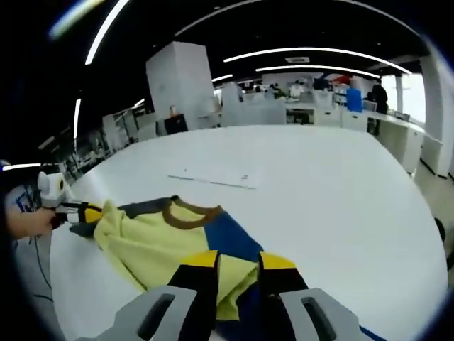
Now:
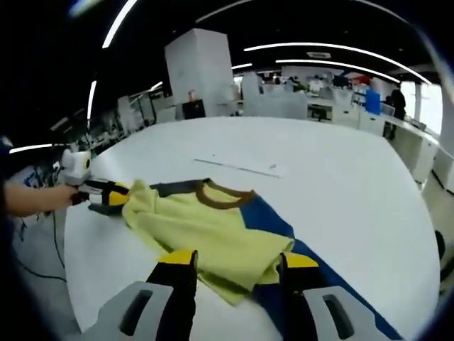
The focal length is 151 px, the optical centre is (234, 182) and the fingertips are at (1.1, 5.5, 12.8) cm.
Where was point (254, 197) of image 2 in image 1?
[220, 214]
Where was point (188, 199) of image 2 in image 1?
[154, 219]
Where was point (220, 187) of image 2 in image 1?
[187, 204]
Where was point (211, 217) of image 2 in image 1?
[174, 239]
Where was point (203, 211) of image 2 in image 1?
[167, 232]
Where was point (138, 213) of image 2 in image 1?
[108, 236]
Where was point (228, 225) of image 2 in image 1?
[190, 247]
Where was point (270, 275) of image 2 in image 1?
[227, 311]
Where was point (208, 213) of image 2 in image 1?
[173, 234]
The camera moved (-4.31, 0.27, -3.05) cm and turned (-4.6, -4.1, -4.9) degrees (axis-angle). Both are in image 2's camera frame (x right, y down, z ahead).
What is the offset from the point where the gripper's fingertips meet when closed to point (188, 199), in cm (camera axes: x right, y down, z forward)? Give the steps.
Same point in image 1: (154, 219)
Lens distortion: too large to triangulate
Depth by eye: about 30.3 cm
Right of the camera: about -9.6 cm
Down from the camera: about 3.5 cm
Offset = (right, down, depth) - fingertips = (-9.6, 3.5, 30.3) - (1.1, 5.5, 12.8) = (-10.7, -2.0, 17.5) cm
If I closed now, would that point be between the fingertips? no
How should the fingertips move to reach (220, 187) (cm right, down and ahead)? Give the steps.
Same point in image 1: (187, 204)
Lens distortion: too large to triangulate
Depth by eye: about 32.8 cm
Right of the camera = (x - centre x) * depth / focal length = (220 - 234) * 32.8 / 151 = -3.0 cm
Down from the camera = (y - centre y) * depth / focal length = (187 - 182) * 32.8 / 151 = 1.1 cm
Offset = (right, down, depth) - fingertips = (-3.0, 1.1, 32.8) - (1.1, 5.5, 12.8) = (-4.1, -4.4, 20.0) cm
If I closed now, would that point be between the fingertips? no
